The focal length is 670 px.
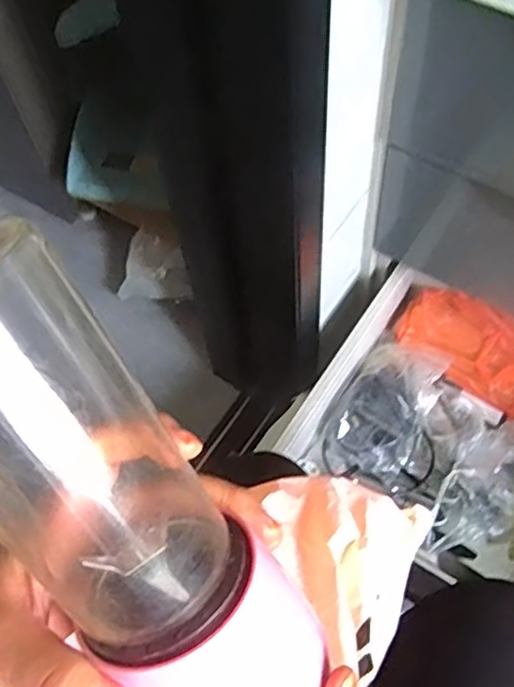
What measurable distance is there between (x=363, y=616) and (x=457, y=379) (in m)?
0.674

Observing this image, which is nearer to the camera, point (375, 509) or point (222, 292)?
point (375, 509)

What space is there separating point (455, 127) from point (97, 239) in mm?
733

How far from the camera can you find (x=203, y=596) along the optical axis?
0.748 ft

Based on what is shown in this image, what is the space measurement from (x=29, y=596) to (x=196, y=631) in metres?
0.072

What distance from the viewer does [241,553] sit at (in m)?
0.244

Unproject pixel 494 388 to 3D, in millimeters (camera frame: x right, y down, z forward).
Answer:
(354, 68, 987)

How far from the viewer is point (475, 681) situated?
44.9cm

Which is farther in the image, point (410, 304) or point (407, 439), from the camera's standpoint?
point (410, 304)

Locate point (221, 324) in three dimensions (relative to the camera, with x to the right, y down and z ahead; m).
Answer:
(-0.054, -0.026, 1.066)

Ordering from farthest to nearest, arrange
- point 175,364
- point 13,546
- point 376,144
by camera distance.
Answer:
point 175,364, point 376,144, point 13,546

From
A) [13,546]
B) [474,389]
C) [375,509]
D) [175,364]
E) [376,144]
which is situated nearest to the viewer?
[13,546]

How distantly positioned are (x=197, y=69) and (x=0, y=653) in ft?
2.221

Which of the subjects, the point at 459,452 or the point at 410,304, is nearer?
the point at 459,452

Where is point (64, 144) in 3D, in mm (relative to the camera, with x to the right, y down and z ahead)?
(-320, -327, 1172)

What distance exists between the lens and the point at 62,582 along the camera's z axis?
0.255m

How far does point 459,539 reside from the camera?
2.794 ft

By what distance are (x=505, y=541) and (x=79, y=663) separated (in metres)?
0.804

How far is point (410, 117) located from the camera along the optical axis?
0.875 metres

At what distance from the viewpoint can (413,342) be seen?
1.014 meters

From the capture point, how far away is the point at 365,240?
967 millimetres

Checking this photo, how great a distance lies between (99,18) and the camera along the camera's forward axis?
3.440 feet
